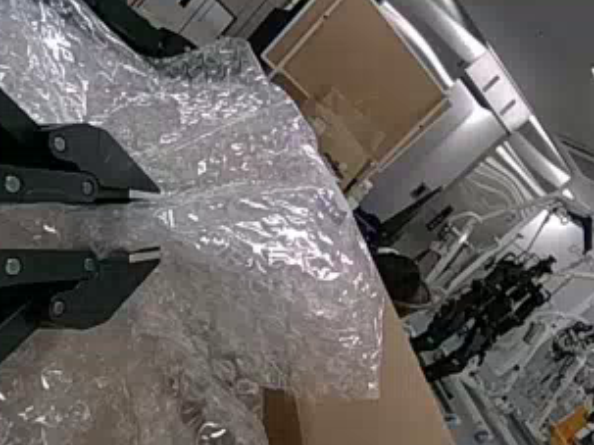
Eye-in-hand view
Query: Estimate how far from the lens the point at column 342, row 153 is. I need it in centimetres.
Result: 182.9 centimetres
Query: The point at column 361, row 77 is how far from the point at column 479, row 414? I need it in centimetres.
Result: 294.1 centimetres
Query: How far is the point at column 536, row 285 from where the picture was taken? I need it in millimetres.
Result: 2760 millimetres
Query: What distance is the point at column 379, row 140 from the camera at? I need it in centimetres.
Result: 183.8 centimetres
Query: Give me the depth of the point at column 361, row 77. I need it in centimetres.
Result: 329.2 centimetres
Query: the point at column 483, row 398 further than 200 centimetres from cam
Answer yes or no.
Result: yes
